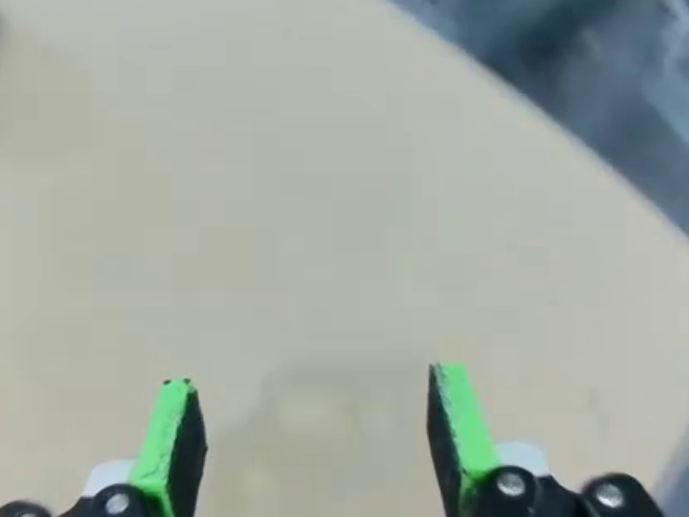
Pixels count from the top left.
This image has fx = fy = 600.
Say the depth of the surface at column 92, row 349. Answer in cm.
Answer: 32.3 centimetres
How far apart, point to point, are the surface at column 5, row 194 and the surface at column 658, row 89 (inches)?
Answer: 63.3 inches
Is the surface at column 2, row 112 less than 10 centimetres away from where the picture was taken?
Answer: no
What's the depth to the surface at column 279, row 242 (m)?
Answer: 0.348 metres
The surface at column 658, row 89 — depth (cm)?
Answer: 145.7 centimetres
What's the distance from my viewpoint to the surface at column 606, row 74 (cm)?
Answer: 145.7 centimetres
